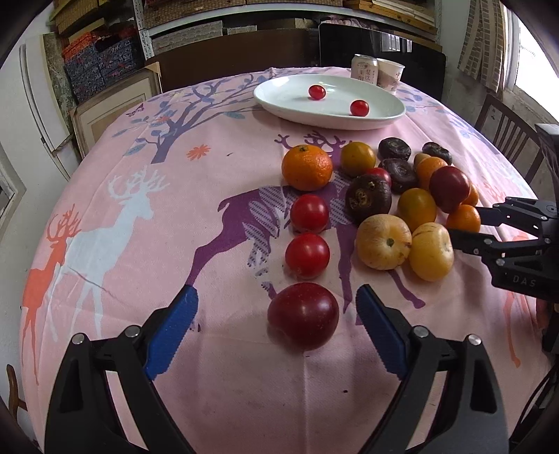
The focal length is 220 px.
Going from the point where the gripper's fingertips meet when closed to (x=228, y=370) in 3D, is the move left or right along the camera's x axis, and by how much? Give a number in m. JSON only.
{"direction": "left", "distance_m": 0.029}

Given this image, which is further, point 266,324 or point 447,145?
point 447,145

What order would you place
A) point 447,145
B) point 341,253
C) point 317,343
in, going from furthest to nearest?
point 447,145, point 341,253, point 317,343

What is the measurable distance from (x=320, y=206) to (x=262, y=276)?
66 millimetres

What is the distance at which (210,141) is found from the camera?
0.859ft

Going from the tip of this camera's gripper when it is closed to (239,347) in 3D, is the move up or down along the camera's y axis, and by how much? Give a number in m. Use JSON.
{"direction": "down", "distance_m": 0.038}

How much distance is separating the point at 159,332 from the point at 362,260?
5.02 inches

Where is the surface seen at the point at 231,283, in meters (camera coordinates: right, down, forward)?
(-0.032, 0.038, 0.146)

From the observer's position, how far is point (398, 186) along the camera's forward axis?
0.598 feet

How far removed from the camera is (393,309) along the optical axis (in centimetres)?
8.2

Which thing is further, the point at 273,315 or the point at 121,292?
the point at 121,292

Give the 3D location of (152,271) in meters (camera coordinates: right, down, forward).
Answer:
(-0.100, 0.033, 0.152)

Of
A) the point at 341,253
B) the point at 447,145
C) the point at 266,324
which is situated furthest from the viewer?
the point at 447,145

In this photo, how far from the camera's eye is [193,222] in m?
0.181

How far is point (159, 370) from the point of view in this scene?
60 millimetres

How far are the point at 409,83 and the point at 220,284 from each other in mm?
1533

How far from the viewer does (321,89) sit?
1.035 ft

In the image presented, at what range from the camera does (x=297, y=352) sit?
0.375ft

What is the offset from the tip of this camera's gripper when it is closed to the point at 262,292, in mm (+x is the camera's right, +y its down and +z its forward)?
(-9, 7, 11)

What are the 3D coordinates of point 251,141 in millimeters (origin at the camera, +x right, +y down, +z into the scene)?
(-31, -111, 253)

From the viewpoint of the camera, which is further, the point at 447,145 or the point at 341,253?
the point at 447,145

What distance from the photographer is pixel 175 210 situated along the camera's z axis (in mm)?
191

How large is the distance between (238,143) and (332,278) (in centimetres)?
19.9

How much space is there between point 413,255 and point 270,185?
141mm

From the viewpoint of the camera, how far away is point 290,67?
36.48 inches

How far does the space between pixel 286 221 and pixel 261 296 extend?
0.066m

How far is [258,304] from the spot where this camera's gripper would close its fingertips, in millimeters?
19
